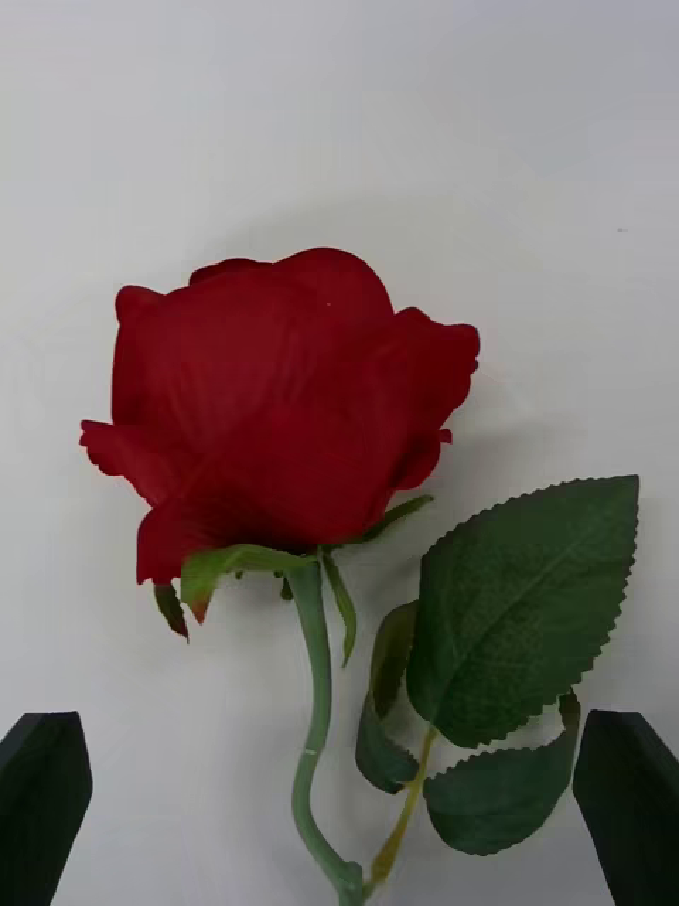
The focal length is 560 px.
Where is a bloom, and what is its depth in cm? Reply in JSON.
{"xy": [283, 405], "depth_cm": 9.8}
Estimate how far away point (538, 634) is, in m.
0.118
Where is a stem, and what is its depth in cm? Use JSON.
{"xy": [314, 680], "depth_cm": 14.7}
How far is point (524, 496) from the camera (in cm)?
13.6
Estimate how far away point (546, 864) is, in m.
0.147
